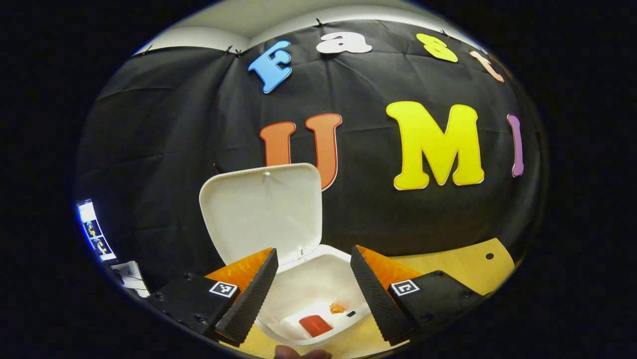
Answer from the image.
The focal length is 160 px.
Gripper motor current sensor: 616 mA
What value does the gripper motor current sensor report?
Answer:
616 mA
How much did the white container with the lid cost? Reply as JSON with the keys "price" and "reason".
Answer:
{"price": null, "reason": "The photo doesn't show what the container cost, so I can't tell."}
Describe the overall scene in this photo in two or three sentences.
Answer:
A fisheye view looks past two gripper jaws toward an open white container with a few small items inside, standing on a light wooden surface. Behind it hangs a black cloth decorated with large colorful letters spelling "Fast UMI".
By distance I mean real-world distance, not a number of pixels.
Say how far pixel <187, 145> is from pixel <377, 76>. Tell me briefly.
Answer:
Close to 80.6 centimetres.
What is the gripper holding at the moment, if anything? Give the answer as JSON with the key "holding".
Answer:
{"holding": null}
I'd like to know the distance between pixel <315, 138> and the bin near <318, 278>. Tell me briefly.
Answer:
Close to 45.8 centimetres.
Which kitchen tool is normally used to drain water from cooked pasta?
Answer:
A colander
